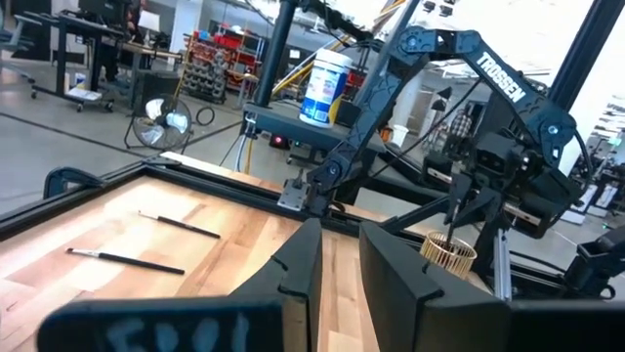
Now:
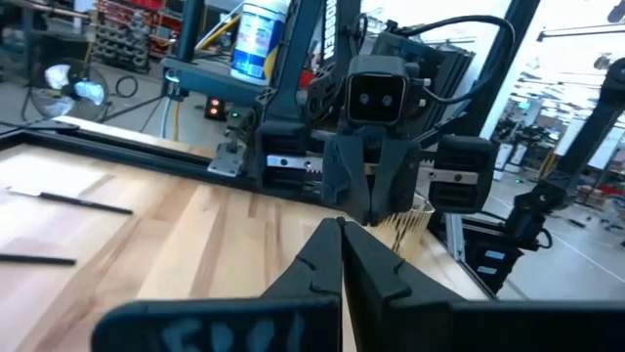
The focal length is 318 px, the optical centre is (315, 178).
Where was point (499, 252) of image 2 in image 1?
hidden
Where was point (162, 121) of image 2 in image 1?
[237, 155]
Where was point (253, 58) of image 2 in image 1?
[319, 105]
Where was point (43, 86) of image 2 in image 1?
[141, 115]
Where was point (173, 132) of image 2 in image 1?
[245, 165]
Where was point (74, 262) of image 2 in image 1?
[183, 272]
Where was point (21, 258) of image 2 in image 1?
[151, 265]
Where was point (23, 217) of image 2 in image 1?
[149, 235]
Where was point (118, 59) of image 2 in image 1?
[200, 91]
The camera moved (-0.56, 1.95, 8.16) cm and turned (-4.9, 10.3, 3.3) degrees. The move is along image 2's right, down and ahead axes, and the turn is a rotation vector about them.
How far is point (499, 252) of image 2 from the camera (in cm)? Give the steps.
In image 1: hidden, so can't triangulate
Depth by eye: about 67.1 cm
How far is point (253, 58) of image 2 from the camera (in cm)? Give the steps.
In image 1: (319, 105)
Lens distortion: small
With the camera's turn undone = (319, 105) rotated by (4.9, -10.3, -3.3) degrees = (256, 76)
Shift in y = 76 - 58 = 18 px
Pixels from centre = 76 - 178 = -102 px
Depth = (focal length * move down - pixels from centre * move ahead) / shift = (318 * 1.95 - (-102) * 8.16) / 18 = (620.1 - (-832.32)) / 18 = 1452.42 / 18 = 80.7 cm
